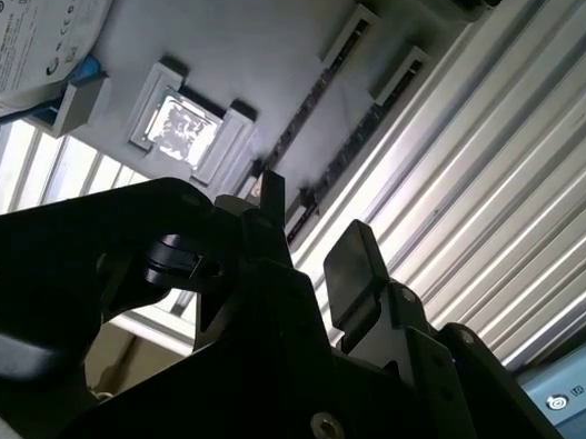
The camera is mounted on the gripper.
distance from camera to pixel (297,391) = 6.5 cm
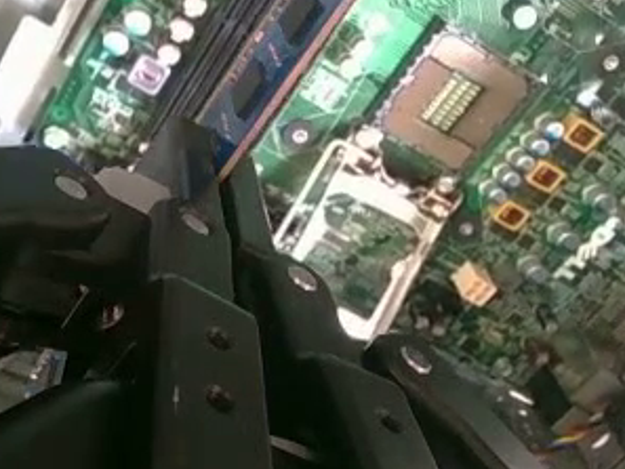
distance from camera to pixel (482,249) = 32.7 cm
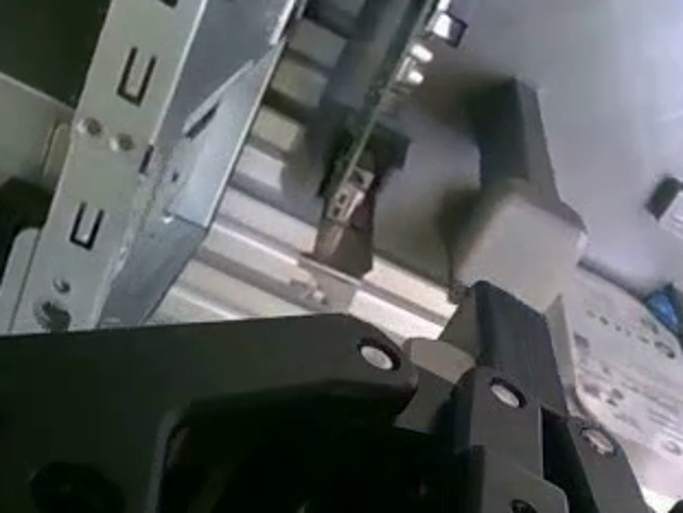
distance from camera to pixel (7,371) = 8.2 cm
